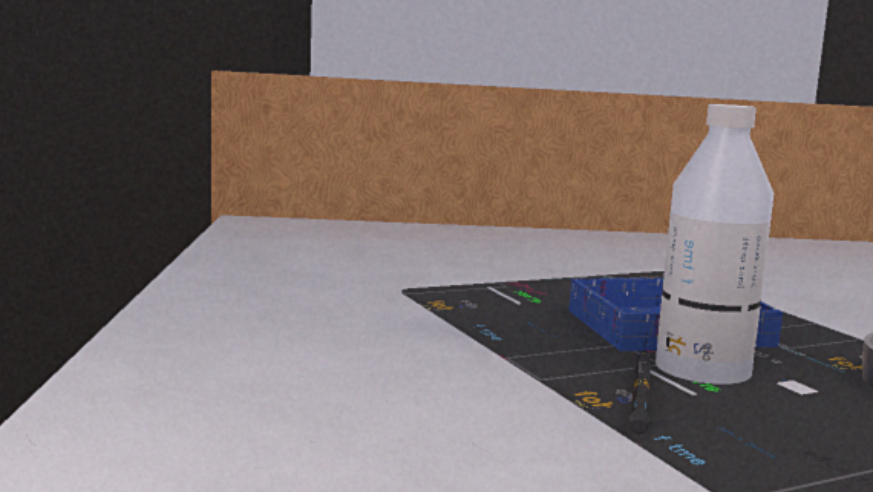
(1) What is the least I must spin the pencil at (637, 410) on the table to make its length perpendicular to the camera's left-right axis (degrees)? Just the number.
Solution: 13
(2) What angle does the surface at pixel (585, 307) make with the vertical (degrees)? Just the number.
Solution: 0
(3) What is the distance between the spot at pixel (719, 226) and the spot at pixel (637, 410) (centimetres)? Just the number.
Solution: 13.7
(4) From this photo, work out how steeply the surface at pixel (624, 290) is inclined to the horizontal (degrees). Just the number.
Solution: 90
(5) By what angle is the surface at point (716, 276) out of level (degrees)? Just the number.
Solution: 90
